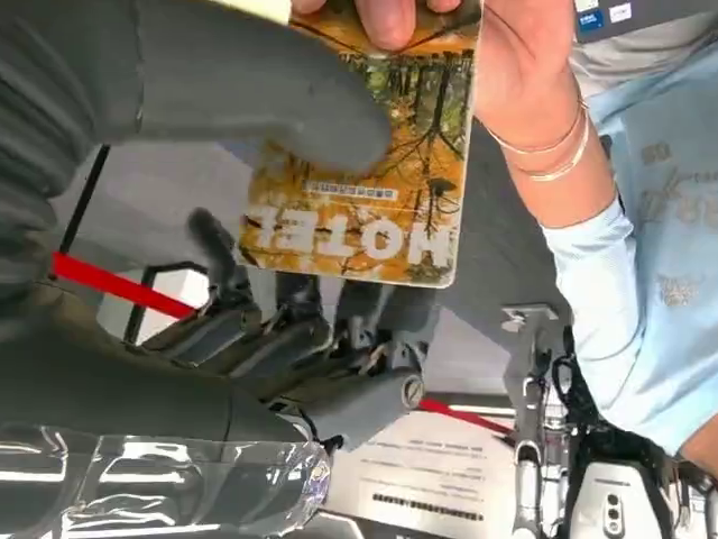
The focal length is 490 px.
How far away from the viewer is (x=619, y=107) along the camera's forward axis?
65.4cm

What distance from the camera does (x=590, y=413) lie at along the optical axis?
1.732 metres

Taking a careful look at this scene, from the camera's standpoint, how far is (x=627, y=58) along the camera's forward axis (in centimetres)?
62.9

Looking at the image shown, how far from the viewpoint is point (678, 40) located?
1.938 ft

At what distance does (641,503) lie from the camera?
146.1cm

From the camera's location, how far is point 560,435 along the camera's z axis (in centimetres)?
173.0
